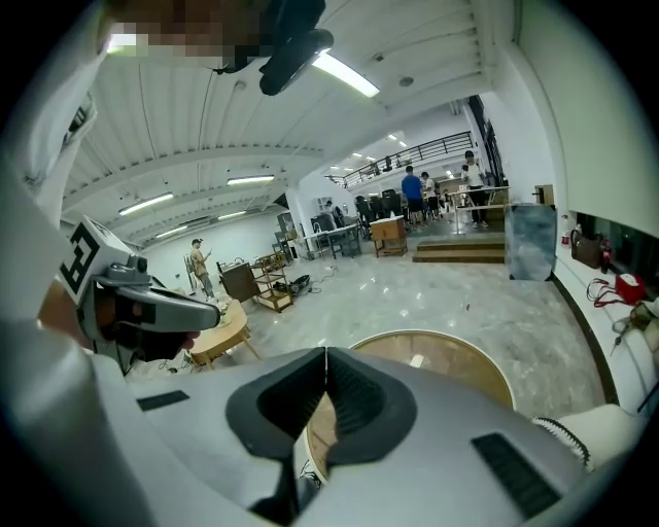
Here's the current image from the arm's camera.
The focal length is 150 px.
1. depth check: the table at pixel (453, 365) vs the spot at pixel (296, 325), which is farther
The spot at pixel (296, 325), I'd say.
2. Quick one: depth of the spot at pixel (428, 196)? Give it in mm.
The camera is 3955 millimeters from the spot at pixel (428, 196).
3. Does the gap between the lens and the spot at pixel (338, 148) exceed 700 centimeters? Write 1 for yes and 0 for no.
0
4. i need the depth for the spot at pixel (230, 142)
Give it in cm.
Roughly 191.8 centimeters.
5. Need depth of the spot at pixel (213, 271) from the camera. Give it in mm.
I'd estimate 4657 millimeters.
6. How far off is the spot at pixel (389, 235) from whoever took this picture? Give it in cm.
That's 281.3 centimeters.
